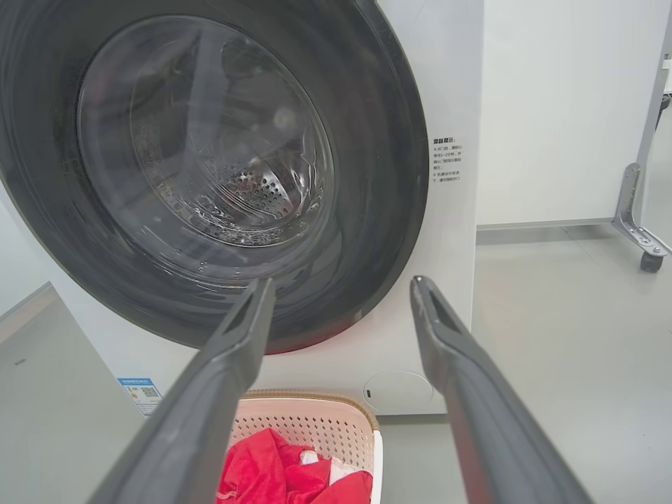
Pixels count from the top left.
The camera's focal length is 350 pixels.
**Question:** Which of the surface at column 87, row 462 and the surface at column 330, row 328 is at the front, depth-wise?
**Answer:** surface at column 330, row 328

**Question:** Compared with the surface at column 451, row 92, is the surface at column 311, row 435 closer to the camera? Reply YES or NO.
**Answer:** NO

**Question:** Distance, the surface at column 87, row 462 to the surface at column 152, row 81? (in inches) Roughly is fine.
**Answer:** 27

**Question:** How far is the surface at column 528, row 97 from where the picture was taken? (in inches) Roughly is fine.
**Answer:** 35

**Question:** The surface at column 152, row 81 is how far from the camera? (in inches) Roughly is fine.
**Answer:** 16

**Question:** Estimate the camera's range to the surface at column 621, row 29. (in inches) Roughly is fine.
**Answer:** 31

